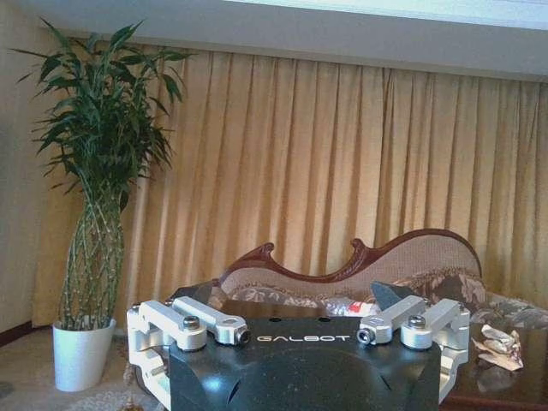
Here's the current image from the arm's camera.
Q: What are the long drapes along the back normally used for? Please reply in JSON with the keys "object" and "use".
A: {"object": "curtains", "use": "covering windows to block light and give privacy"}
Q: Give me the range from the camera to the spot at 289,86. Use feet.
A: about 9 feet
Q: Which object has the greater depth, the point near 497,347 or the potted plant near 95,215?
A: the potted plant
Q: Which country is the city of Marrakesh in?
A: Morocco
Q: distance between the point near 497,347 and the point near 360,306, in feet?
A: about 1 foot
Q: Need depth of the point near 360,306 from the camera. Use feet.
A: about 3 feet
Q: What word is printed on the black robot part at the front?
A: GALBOT
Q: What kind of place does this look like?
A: An indoor lounge or living room
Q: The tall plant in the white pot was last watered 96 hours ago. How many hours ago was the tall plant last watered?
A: The tall plant was last watered 96 hours ago.
